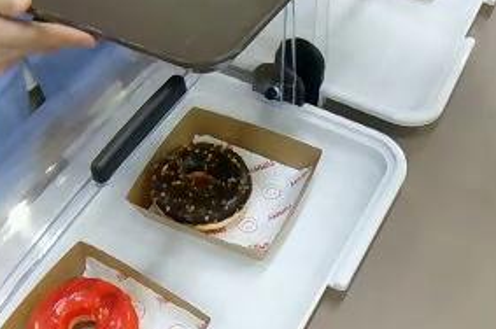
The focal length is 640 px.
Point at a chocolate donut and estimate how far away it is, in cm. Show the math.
Pixel: (200, 182)
Endpoints: (151, 185), (251, 185)
Size in the image = 251 - 151 = 100 px
Real size ~ 9.1 cm
Distance = focal length * real size / size in the image = 640 * 9.1 / 100 = 58.2 cm
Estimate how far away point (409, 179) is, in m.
0.630
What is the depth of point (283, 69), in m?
0.601
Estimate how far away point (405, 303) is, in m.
0.555
